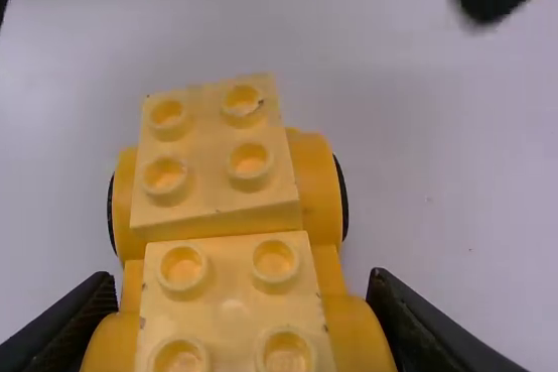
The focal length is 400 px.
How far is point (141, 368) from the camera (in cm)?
6.2
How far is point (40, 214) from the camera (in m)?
0.133
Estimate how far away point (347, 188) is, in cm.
13.0
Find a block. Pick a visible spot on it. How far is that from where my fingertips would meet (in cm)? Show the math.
Where the fingertips would meet: at (239, 292), depth ≈ 9.5 cm
Block: at (232, 315), depth ≈ 6.5 cm
Ahead = object depth − fingertip depth = 6.5 − 9.5 = -3.0 cm
Right of the fingertips ≈ -0.1 cm
Down from the fingertips ≈ -0.7 cm
Distance = √(ahead² + right² + down²) = √((-3.0)² + (-0.1)² + (-0.7)²) = 3.1 cm
